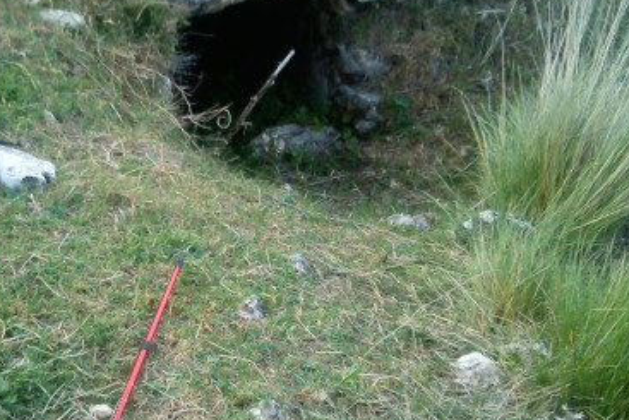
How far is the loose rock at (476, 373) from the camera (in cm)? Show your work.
Opposite edges: (452, 372), (501, 372)
Actual size ≈ 17.3 cm
Apparent size = 501 - 452 = 49 px
Focal length ≈ 950 px
Distance = focal length × actual size / apparent size = 950 × 17.3 / 49 = 335.4 cm
